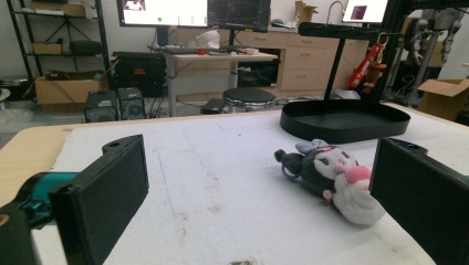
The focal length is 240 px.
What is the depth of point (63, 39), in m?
2.581
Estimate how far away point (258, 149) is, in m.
0.384
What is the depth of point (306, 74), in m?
3.103
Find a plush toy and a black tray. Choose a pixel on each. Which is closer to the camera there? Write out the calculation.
Plush toy: pixel (330, 170), depth ≈ 25.9 cm
Black tray: pixel (341, 120), depth ≈ 53.6 cm
Depths: 25.9 < 53.6
Closer to the camera: plush toy
